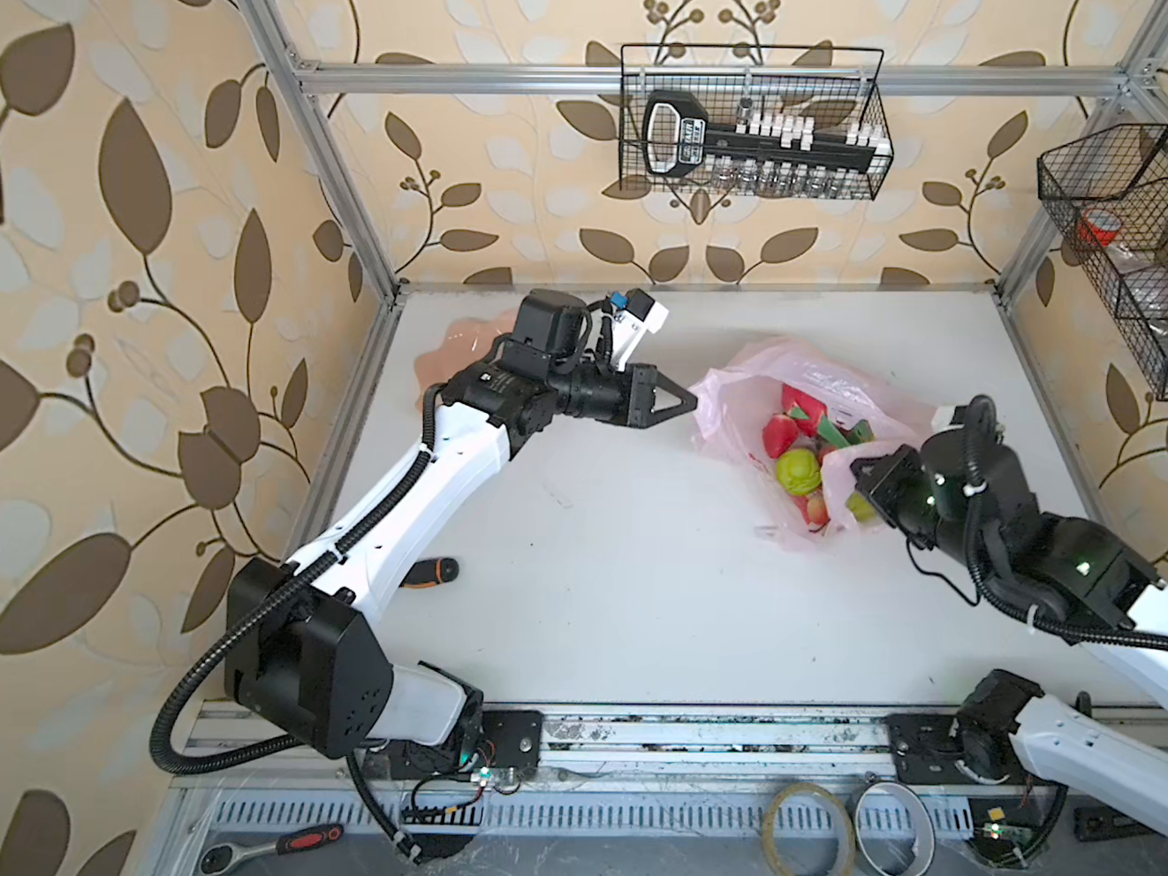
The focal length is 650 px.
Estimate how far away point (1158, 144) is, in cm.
84.2
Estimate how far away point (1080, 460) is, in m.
1.054
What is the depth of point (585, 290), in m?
1.238
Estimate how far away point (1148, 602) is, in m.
0.466
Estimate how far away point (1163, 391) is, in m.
0.681
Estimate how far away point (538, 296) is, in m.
0.606
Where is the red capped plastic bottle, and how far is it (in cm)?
(1093, 222), 88.7 cm
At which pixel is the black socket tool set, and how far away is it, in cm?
(828, 163), 86.6 cm
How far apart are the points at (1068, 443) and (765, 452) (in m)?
0.528
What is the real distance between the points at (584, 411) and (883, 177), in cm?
52.0
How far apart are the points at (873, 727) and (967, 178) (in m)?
0.838
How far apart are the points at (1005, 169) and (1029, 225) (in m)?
0.160
